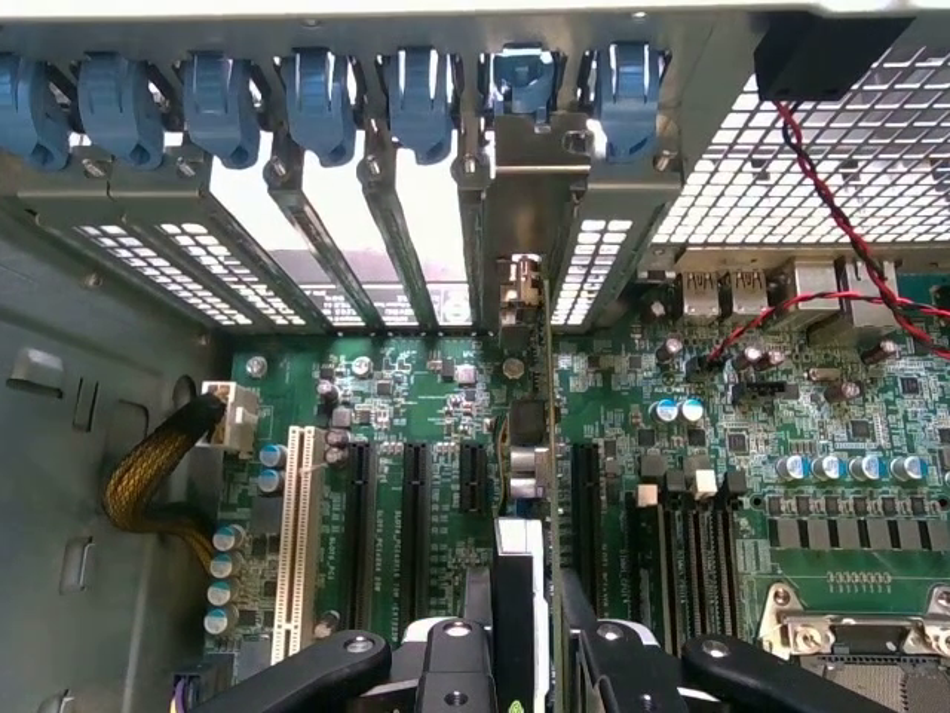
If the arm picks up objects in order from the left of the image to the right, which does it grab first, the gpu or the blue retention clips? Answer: the blue retention clips
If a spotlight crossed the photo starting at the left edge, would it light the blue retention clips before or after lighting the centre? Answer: before
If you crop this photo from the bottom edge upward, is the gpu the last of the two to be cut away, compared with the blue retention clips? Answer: no
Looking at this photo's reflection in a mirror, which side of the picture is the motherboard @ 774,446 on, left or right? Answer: left
